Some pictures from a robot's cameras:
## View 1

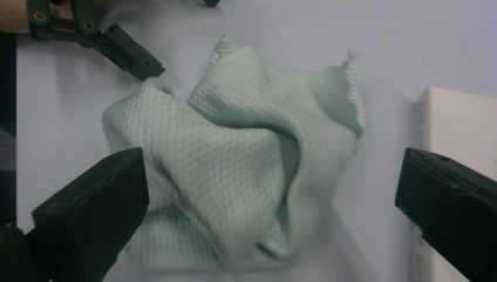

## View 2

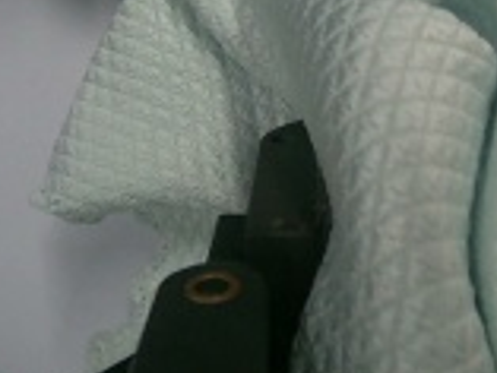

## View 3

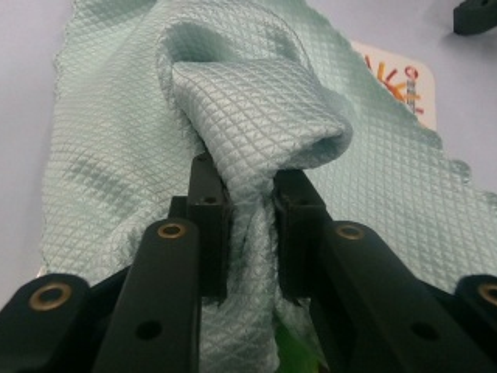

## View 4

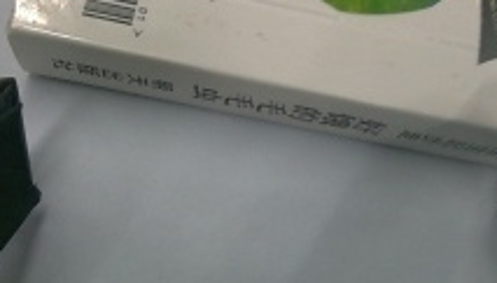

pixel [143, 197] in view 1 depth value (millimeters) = 82
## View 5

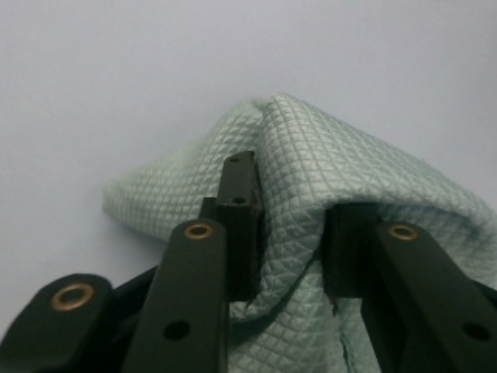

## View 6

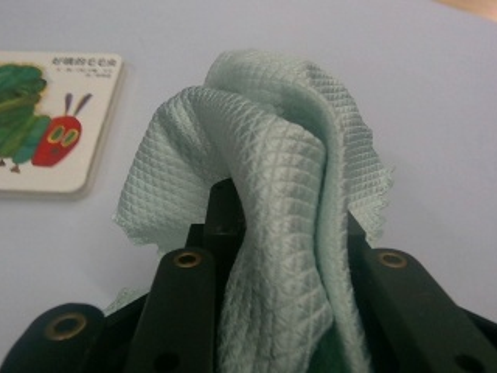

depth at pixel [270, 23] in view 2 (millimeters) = 93
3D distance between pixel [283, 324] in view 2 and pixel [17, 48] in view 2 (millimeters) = 110
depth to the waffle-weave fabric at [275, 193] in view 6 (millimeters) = 74
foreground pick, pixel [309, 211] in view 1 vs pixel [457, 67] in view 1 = pixel [309, 211] in view 1
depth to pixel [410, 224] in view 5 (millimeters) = 79
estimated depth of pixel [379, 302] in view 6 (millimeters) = 62
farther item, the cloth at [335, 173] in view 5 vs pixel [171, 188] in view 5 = pixel [171, 188] in view 5
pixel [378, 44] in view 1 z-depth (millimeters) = 193
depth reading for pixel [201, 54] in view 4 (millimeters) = 88
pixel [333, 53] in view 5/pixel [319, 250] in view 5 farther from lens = pixel [333, 53] in view 5
